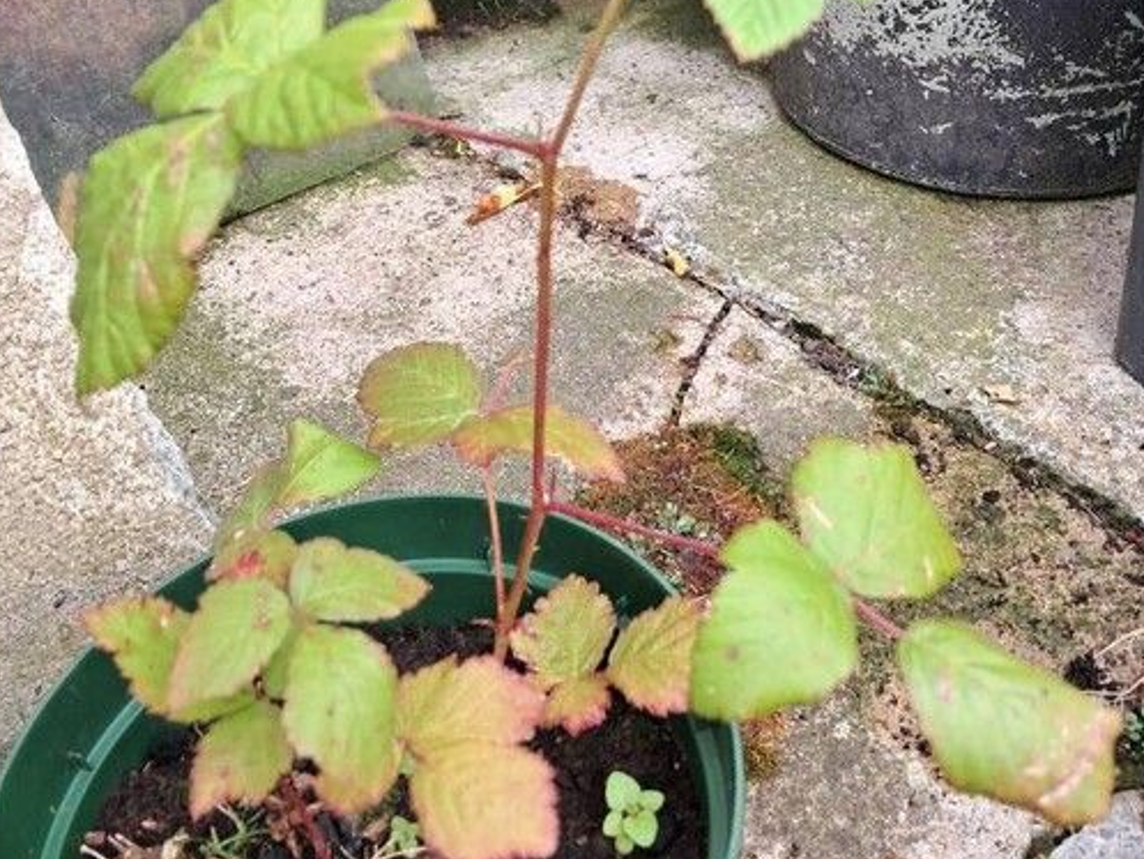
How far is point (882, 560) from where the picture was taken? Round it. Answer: approximately 57 centimeters
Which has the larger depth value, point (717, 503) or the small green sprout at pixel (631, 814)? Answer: point (717, 503)
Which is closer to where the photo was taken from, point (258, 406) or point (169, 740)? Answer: point (169, 740)
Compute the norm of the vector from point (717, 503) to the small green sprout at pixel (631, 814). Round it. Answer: approximately 24 centimeters
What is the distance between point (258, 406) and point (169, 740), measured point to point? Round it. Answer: approximately 27 centimeters
